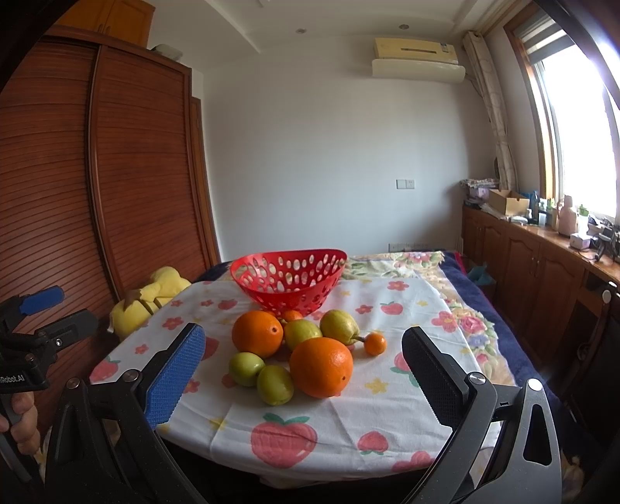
Input: Taking the spot at pixel (313, 191) as the reference, how far behind it is the spot at pixel (228, 249) in depth in meters? Roughly is fine.
Output: 0.4 meters
Input: At what distance from the camera does the spot at pixel (450, 78) appear?
a. 0.8 meters b. 0.4 meters c. 1.4 meters d. 0.3 meters
Output: c.
Input: Give the depth of the spot at pixel (380, 242) relative to the camera.
a. 1.1 meters b. 4.3 meters c. 2.2 meters
Output: c.
Input: Depth of the spot at pixel (261, 141) from the viewer?
a. 4.3 meters b. 2.1 meters c. 1.0 meters d. 0.5 meters
Output: b.
Input: Need depth of the spot at pixel (221, 377) from the camera.
a. 0.3 meters b. 0.6 meters c. 2.1 meters d. 1.1 meters
Output: a.
